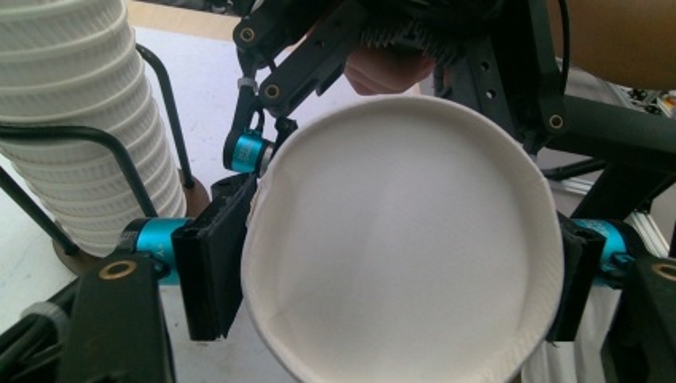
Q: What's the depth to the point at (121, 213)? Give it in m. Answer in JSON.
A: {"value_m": 0.206}
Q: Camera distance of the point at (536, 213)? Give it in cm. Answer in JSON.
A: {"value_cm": 7.9}
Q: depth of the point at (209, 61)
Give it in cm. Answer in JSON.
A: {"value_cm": 43.1}
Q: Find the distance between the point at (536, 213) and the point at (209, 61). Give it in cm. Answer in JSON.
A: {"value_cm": 44.0}
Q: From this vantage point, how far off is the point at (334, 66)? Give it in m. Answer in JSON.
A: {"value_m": 0.129}
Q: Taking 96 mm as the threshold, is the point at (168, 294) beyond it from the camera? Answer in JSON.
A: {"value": true}
